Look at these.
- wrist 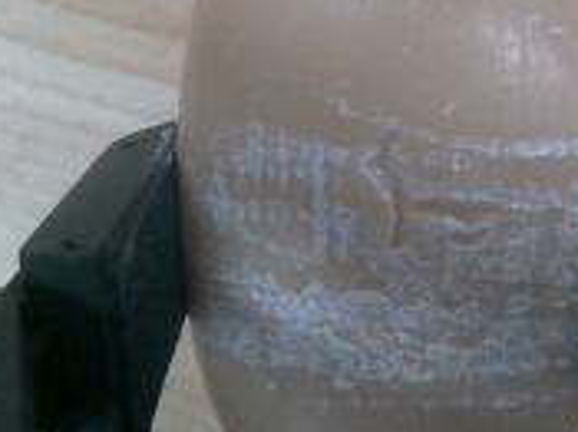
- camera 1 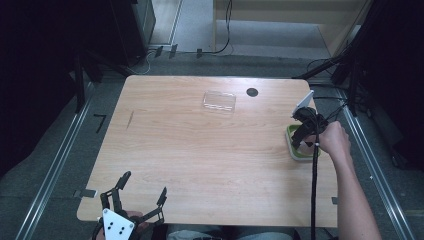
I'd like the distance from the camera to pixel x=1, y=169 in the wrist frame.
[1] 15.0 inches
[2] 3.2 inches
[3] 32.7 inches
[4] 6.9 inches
[4]
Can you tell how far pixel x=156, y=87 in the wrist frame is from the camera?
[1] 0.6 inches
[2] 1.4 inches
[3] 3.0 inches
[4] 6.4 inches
[4]
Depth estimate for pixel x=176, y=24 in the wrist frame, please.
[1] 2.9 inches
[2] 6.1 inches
[2]
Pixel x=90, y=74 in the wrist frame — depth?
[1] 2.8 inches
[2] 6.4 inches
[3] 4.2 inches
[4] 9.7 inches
[2]
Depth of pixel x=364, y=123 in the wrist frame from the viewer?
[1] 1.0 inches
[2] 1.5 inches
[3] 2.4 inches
[3]
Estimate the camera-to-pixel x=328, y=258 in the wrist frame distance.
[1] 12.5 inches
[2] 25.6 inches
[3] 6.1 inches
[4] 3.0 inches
[4]
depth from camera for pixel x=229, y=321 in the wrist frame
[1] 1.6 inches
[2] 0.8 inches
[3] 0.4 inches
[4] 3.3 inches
[4]
